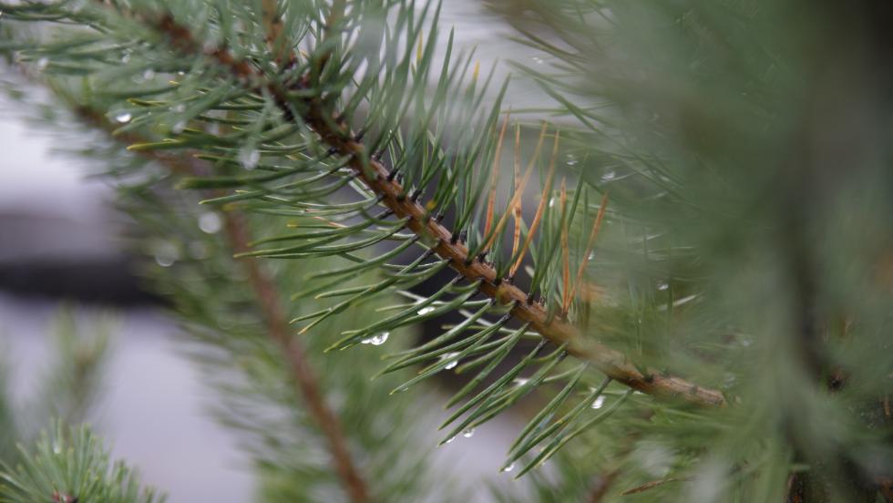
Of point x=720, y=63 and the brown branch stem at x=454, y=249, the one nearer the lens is point x=720, y=63.
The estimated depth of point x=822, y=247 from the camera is 21.4 centimeters.
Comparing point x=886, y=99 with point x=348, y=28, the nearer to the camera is point x=886, y=99.
